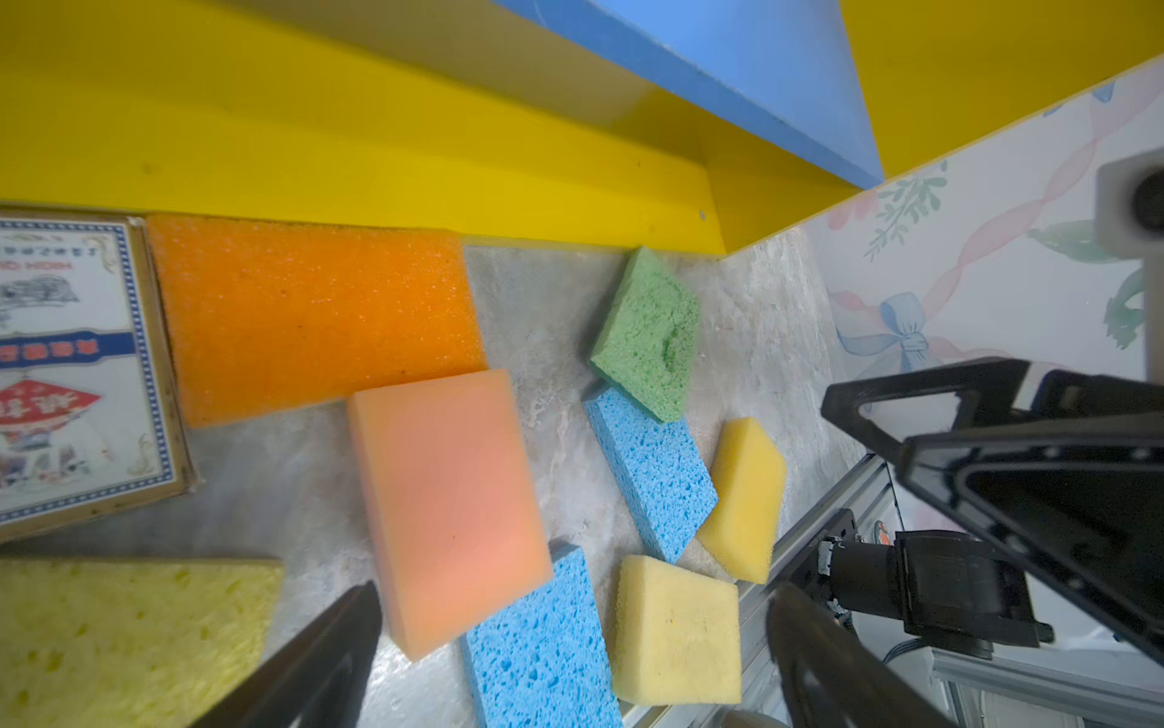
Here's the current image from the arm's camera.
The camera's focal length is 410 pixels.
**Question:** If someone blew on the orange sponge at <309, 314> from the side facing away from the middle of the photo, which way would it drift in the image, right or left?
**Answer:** right

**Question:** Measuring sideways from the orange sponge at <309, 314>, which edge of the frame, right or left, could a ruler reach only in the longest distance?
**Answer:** right

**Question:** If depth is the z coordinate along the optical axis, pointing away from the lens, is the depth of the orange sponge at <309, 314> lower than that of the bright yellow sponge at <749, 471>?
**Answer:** yes

